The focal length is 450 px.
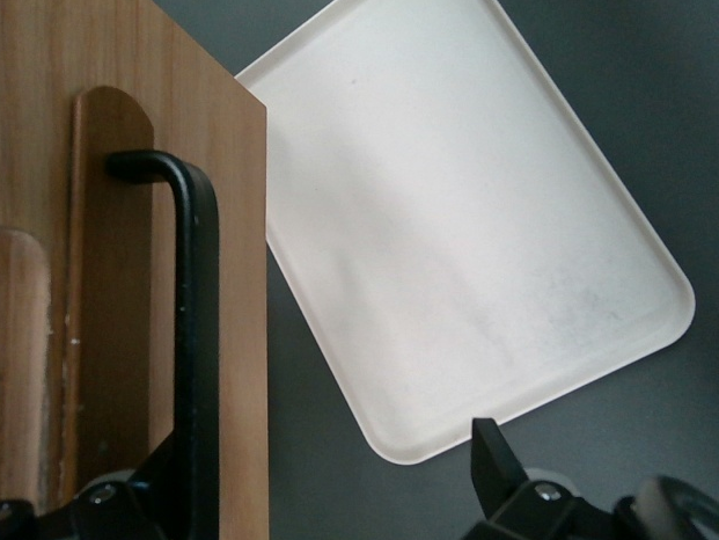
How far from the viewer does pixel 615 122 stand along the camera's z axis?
0.333 meters

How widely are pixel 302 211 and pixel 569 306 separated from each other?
0.237m

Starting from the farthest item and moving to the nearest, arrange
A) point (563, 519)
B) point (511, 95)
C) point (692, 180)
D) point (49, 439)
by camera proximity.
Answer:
point (511, 95)
point (692, 180)
point (49, 439)
point (563, 519)

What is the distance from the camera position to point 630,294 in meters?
0.326

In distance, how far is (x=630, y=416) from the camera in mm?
323

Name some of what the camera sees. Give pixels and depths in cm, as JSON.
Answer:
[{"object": "black handle", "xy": [196, 342], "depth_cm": 12.0}]

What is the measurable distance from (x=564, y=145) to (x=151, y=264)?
12.36 inches

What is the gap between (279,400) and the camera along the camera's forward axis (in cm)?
40.7

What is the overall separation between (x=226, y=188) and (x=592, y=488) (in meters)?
0.334

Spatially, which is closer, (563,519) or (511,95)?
(563,519)

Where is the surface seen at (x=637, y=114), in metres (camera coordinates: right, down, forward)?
(0.207, -0.116, 0.329)

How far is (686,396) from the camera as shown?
0.313 m

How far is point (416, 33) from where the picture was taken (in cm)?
38.2

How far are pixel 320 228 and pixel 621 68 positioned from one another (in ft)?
0.880

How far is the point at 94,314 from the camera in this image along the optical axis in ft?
0.426

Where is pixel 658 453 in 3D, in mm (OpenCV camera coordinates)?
(216, 133, 317)

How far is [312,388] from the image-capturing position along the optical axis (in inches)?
15.65

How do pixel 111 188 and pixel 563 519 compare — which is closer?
pixel 563 519
